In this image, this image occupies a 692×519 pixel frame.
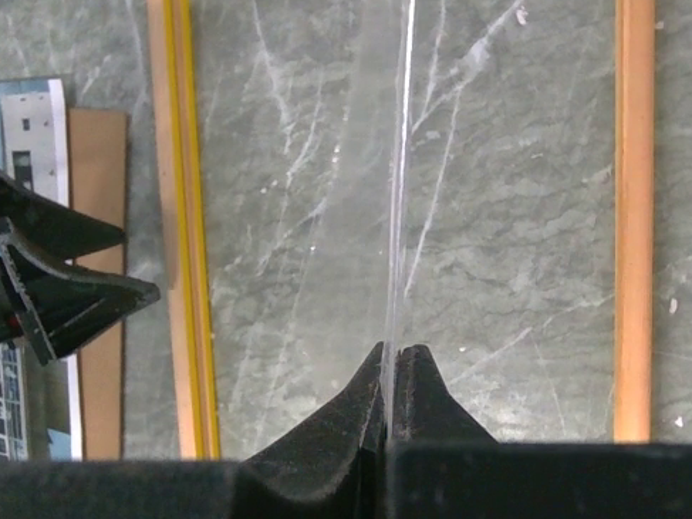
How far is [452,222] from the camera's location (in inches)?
15.15

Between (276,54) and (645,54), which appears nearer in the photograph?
(645,54)

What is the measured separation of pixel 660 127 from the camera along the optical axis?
1.054ft

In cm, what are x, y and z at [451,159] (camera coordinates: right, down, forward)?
(6.6, -6.2, 38.2)

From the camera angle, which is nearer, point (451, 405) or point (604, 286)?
point (451, 405)

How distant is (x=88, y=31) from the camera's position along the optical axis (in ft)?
1.69

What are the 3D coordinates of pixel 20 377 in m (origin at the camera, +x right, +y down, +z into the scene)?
(-0.289, 0.106, 0.589)

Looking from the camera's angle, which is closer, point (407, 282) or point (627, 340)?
point (627, 340)

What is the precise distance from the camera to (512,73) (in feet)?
1.18

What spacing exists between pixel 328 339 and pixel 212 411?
120mm

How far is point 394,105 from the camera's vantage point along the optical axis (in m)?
0.40

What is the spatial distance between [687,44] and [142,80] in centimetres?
38.2

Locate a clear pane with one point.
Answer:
(397, 154)

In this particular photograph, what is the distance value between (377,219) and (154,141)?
0.647 ft

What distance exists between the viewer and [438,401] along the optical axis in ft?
0.33

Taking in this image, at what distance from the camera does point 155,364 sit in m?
0.52

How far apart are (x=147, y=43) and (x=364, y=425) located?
18.30 inches

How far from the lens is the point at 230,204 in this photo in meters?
0.47
